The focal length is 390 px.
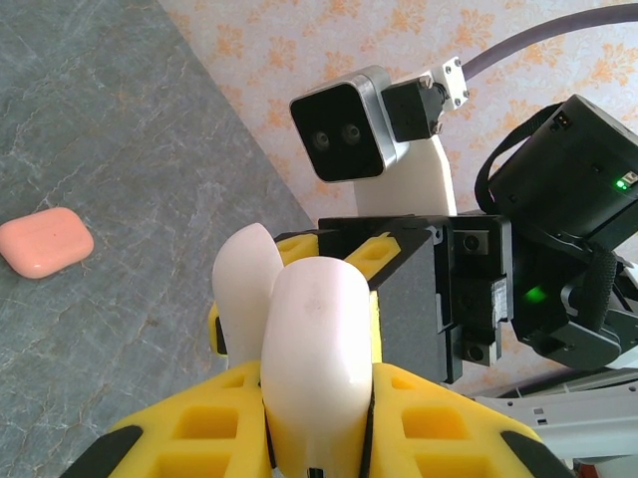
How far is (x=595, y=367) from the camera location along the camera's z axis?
22.8cm

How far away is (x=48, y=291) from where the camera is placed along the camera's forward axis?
0.284 meters

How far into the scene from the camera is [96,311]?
0.306 metres

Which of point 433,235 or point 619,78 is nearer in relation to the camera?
point 433,235

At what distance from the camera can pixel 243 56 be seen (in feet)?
2.103

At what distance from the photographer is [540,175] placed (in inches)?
7.48

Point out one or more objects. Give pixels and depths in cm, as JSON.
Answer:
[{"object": "white charging case", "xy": [314, 319], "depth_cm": 6.9}, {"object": "closed coral-pink case", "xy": [45, 242], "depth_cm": 27.9}]

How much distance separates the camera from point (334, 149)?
173 millimetres

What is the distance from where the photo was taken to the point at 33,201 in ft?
0.997

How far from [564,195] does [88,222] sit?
0.346 metres

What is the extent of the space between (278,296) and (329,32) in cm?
60.7

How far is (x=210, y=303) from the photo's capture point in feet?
1.324

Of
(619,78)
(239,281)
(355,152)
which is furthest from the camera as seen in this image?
(619,78)

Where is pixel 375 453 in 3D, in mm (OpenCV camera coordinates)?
(9, 32, 59)

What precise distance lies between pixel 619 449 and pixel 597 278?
0.833 feet

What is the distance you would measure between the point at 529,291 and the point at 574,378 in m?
0.595

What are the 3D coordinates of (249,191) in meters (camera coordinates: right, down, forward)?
(-0.090, -0.068, 0.550)

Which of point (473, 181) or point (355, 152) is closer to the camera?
point (355, 152)
